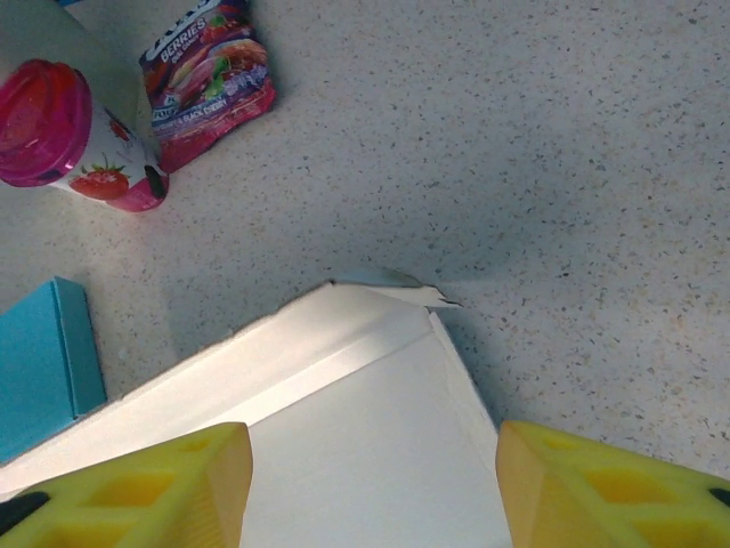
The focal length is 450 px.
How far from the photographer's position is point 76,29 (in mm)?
396

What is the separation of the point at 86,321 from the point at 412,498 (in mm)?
310

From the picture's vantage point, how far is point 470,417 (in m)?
0.254

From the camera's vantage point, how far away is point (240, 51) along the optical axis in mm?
365

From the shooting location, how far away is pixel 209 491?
0.072 metres

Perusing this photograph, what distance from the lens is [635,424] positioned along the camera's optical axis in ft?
0.735

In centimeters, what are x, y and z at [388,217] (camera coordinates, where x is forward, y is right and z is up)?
(30.9, 1.5, 4.2)

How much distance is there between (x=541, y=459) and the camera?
7.1 cm

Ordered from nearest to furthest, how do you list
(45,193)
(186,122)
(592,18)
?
(592,18)
(186,122)
(45,193)

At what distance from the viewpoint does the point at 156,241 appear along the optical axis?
386 millimetres

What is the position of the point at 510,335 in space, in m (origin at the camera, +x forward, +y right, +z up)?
(0.258, 0.083, -0.033)

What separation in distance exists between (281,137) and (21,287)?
12.16 inches

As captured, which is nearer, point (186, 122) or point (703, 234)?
point (703, 234)

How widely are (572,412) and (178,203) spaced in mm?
341

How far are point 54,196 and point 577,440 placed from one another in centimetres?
53.7

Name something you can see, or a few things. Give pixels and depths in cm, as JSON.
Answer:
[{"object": "paper box", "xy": [365, 445], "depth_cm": 27.1}]

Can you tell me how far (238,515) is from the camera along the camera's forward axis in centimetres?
8.7

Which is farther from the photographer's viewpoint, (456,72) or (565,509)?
(456,72)
